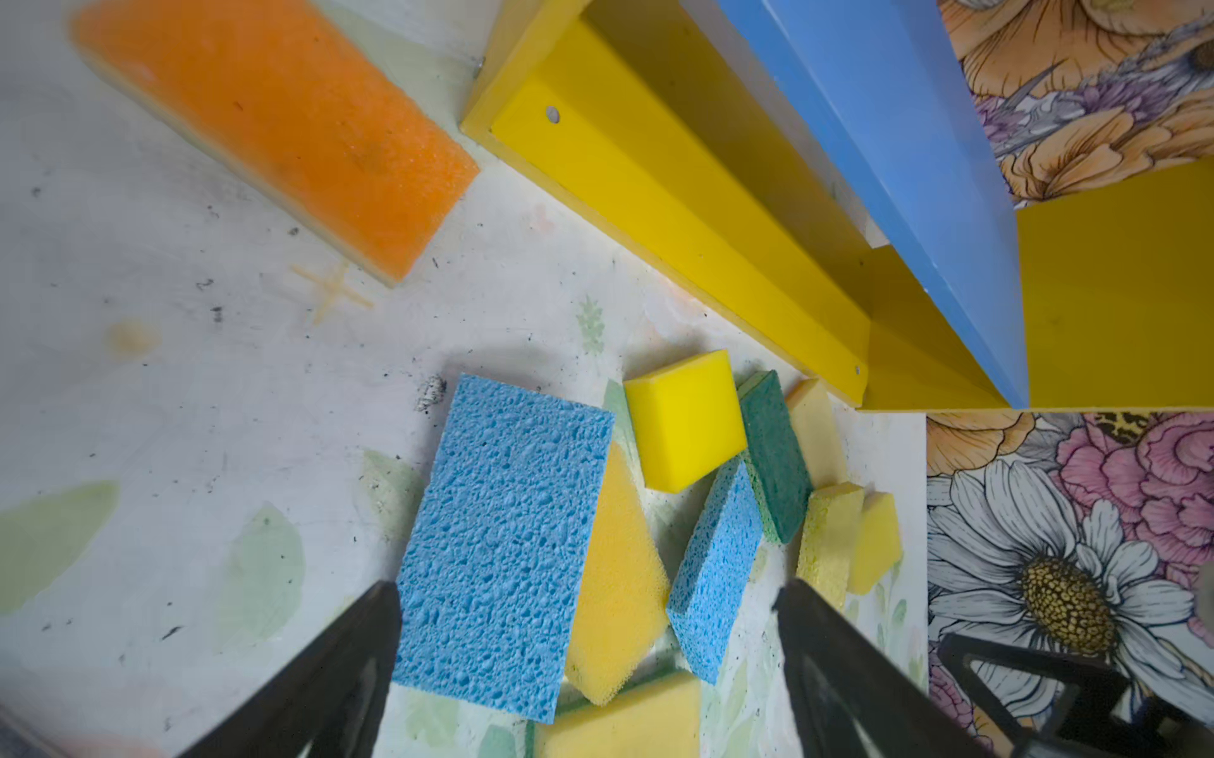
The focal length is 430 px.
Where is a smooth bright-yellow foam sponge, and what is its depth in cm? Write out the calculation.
Position in the image: (685, 406)
Endpoints: (673, 364), (700, 478)
Apparent size = √((700 - 673)² + (478 - 364)²) = 117 px
Physical size ≈ 7.3 cm
Depth = focal length · physical size / apparent size = 430 · 7.3 / 117 = 26.8 cm
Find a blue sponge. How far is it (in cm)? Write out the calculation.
Position in the image: (495, 556)
Endpoints: (413, 528), (583, 565)
Apparent size = √((583 - 413)² + (565 - 528)²) = 174 px
Physical size ≈ 7.6 cm
Depth = focal length · physical size / apparent size = 430 · 7.6 / 174 = 18.8 cm
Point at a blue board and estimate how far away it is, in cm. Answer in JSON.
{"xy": [862, 67], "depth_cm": 19.1}
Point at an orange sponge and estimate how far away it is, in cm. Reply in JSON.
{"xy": [250, 74], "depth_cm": 15.7}
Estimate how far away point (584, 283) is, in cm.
26.8
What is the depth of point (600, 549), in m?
0.229
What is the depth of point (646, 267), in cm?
30.4
